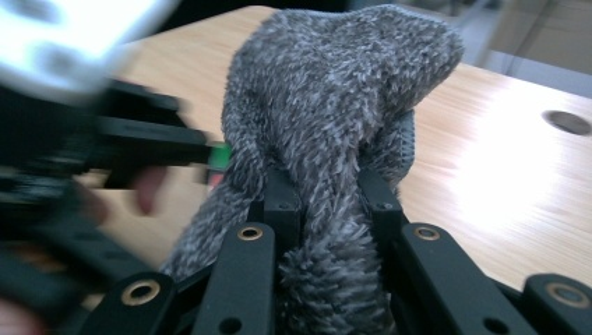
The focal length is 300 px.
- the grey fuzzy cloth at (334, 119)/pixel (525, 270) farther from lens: pixel (525, 270)
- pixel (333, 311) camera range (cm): 7.0
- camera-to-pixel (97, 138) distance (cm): 11.2
